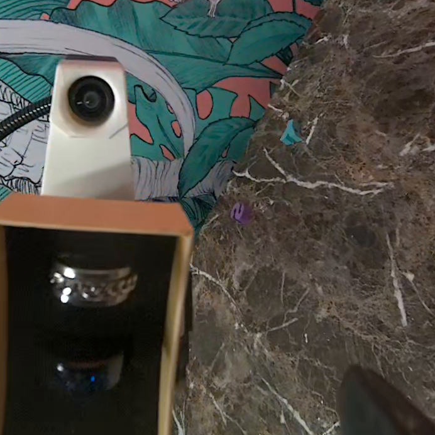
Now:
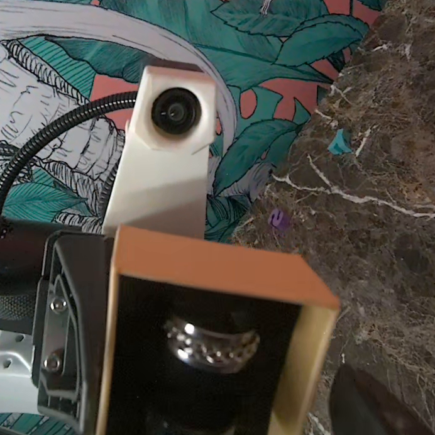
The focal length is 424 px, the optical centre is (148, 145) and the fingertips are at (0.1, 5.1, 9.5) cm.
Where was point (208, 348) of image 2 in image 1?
[83, 285]
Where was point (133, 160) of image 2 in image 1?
[57, 150]
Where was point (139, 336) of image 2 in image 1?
[30, 290]
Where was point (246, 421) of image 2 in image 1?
[137, 356]
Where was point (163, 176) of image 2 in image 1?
[88, 163]
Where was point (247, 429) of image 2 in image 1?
[141, 365]
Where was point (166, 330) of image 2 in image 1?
[50, 277]
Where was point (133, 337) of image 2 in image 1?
[24, 291]
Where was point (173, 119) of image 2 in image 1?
[89, 107]
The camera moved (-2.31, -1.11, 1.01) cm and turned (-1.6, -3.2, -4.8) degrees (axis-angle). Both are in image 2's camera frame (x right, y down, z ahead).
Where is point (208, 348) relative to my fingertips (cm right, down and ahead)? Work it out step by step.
In image 1: (83, 285)
Lens distortion: small
Without the rotation = (83, 285) rotated by (1.6, 3.2, 4.8) degrees = (97, 266)
Shift in x = 97 - 208 = -111 px
Pixels from centre = 97 - 148 = -51 px
Depth = (focal length × move right - pixels from centre × move ahead) / shift = (424 × (-2.31) - (-51) × 1.01) / (-111) = (-979.44 - (-51.51)) / (-111) = -927.93 / (-111) = 8.4 cm
Right of the camera ≈ 1.2 cm
Down from the camera ≈ 3.7 cm
From the fingertips = (right, down, depth) - fingertips = (1.2, 3.7, 8.4) - (0.1, 5.1, 9.5) = (1.1, -1.4, -1.1) cm
Is that point where the fingertips would close? maybe
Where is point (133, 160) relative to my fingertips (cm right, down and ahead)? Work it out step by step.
In image 1: (57, 150)
Lens distortion: small
Without the rotation = (57, 150) rotated by (1.6, 3.2, 4.8) degrees = (82, 132)
Shift in x = 82 - 133 = -51 px
Pixels from centre = 82 - 148 = -66 px
Depth = (focal length × move right - pixels from centre × move ahead) / shift = (424 × (-2.31) - (-66) × 1.01) / (-51) = (-979.44 - (-66.66)) / (-51) = -912.78 / (-51) = 17.9 cm
Right of the camera = (x - centre x) × depth / focal length = (133 - 148) × 17.9 / 424 = -0.6 cm
Down from the camera = (y - centre y) × depth / focal length = (160 - 145) × 17.9 / 424 = 0.6 cm
From the fingertips = (right, down, depth) - fingertips = (-0.6, 0.6, 17.9) - (0.1, 5.1, 9.5) = (-0.7, -4.5, 8.4) cm
Is that point where the fingertips would close? no
